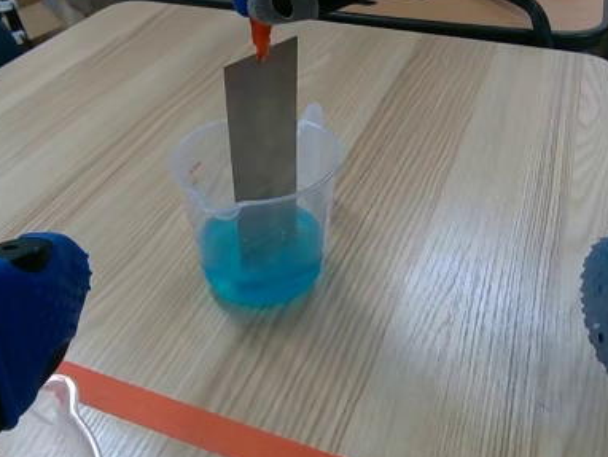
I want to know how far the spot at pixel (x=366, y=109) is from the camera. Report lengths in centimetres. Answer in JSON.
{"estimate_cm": 56.3}

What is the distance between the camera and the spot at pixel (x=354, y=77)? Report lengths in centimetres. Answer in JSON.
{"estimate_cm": 61.3}

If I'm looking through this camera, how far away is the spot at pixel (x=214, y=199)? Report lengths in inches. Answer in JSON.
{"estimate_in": 15.0}

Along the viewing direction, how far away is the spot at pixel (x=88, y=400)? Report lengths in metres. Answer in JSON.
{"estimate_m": 0.319}

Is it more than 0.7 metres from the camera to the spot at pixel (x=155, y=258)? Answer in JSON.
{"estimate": false}

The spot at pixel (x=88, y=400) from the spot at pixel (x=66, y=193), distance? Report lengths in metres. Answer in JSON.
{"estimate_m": 0.199}

